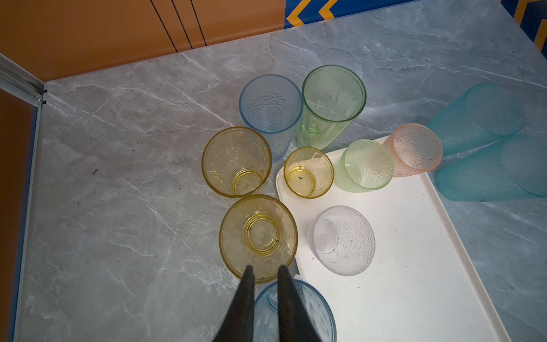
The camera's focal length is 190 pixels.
1. is the frosted teal tumbler at pixel column 483, row 116 left of my fingertips? Answer in JSON.
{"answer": false}
2. Is rightward gripper motion going to take it toward the small yellow faceted tumbler at pixel column 308, row 171? Answer in JSON.
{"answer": true}
3. Seen from the wrist camera, is moving the small yellow faceted tumbler at pixel column 308, row 171 toward the tray at pixel column 418, row 296 a move to the right or to the left? Answer in JSON.
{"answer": "right"}
4. with the frosted teal tumbler at pixel column 483, row 116 as reference, is the small yellow faceted tumbler at pixel column 308, row 171 up or down in the image
Answer in JSON.
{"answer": "down"}
